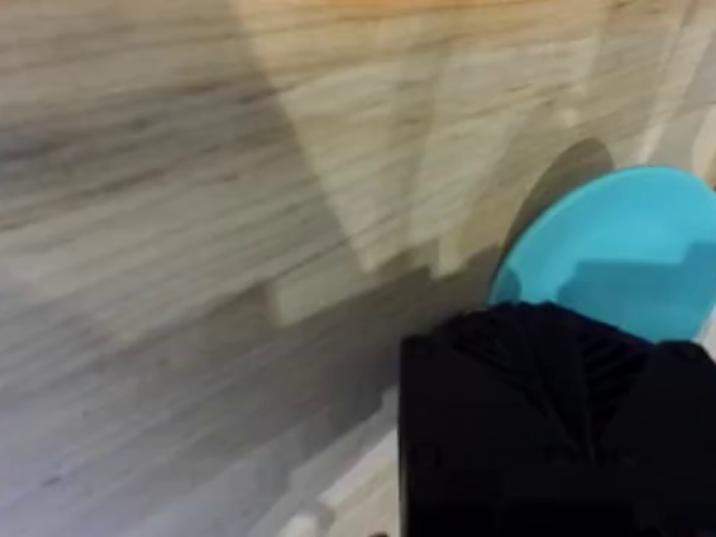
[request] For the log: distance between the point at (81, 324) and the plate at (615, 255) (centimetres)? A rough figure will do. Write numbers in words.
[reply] Eighteen centimetres.
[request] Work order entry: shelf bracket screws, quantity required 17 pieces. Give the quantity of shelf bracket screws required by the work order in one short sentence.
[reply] The work order requires 17 pieces.
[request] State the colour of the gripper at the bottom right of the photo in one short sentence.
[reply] The gripper is black.
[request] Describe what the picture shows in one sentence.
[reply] A black gripper is in front of a round turquoise object on a light wood-grain surface crossed by shadows.
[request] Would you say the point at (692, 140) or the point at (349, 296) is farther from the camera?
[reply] The point at (692, 140).
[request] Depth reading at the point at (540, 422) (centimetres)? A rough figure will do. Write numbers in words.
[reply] Fourteen centimetres.
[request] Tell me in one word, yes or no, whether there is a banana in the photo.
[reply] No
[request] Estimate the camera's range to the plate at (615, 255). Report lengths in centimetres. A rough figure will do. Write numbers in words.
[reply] Twenty centimetres.
